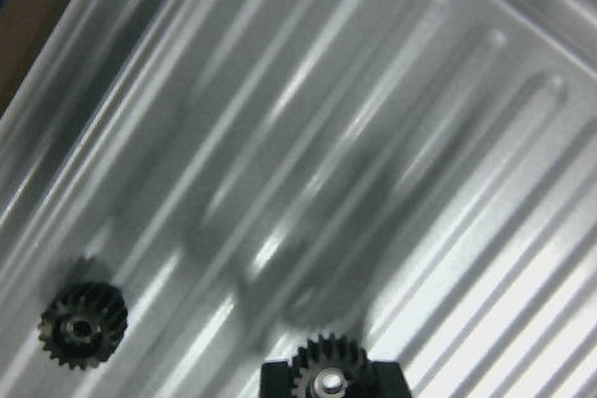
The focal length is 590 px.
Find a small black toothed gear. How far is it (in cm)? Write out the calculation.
Pixel: (84, 324)
Opposite edges: (53, 300), (115, 347)
Size in pixels = √((115 − 53)² + (347 − 300)²) = 78 px
Real size ≈ 2.1 cm
Depth = focal length × real size ÷ size in pixels = 590 × 2.1 ÷ 78 = 15.9 cm
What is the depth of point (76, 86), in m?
0.16
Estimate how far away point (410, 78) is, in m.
0.15
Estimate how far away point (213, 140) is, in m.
0.16
